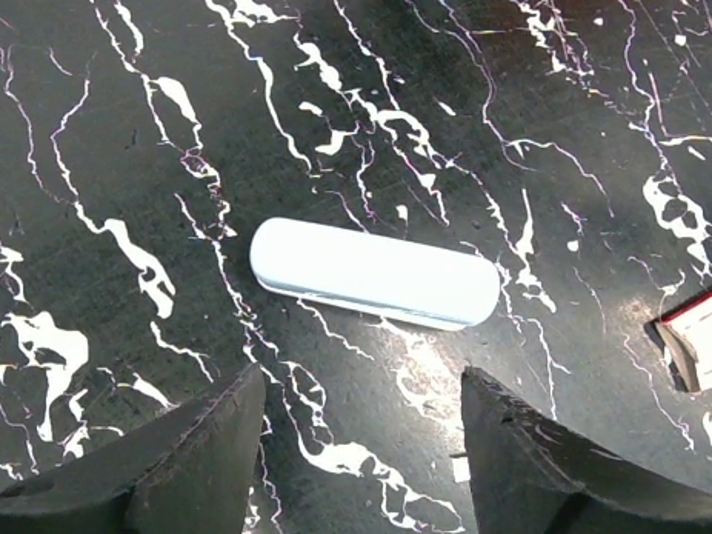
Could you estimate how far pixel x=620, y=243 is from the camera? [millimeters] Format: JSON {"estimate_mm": 311}
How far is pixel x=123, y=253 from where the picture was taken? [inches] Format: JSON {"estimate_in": 11.0}
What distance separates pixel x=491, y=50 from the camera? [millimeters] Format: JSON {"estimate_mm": 319}
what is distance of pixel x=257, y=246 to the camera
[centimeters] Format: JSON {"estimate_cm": 25.1}
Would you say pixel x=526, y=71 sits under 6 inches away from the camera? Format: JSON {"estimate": false}
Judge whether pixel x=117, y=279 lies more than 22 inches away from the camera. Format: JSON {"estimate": false}
